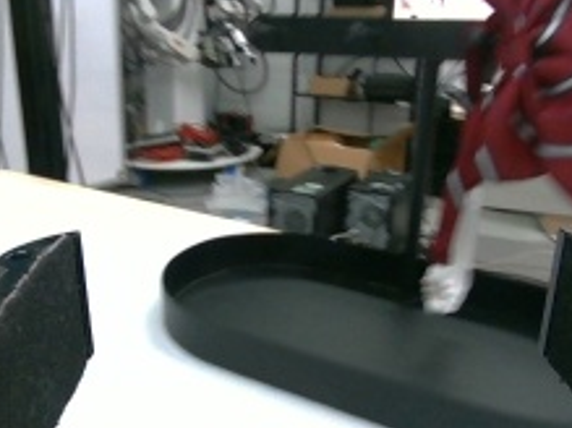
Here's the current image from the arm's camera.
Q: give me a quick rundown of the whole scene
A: A black oval tray with a raised rim sits on a white table between two dark gripper fingers. Something in red striped fabric reaches in from the right, with a whitish crumpled-looking bit over the tray. Behind it is a cluttered workspace with cardboard boxes, shelving, cables and a round table with red and black items.
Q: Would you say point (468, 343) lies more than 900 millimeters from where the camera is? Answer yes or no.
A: no
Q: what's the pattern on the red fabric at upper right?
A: pale grey or white stripes
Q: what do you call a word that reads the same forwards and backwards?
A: It's called a palindrome, like "level".
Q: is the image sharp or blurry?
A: It's fairly blurry and low-res, with motion blur on the red fabric at right.
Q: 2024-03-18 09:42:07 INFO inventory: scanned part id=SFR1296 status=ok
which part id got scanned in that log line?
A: SFR1296
